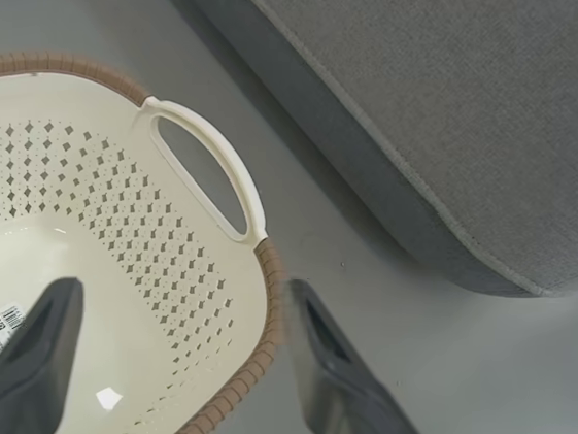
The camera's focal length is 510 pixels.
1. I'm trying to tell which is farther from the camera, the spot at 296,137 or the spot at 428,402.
The spot at 296,137.
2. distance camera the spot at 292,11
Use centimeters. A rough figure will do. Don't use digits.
Forty-seven centimetres.
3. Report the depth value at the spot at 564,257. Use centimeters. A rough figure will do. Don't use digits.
Forty-two centimetres.
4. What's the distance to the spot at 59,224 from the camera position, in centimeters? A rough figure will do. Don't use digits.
Thirty-seven centimetres.
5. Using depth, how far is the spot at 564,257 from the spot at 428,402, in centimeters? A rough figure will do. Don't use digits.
Eighteen centimetres.
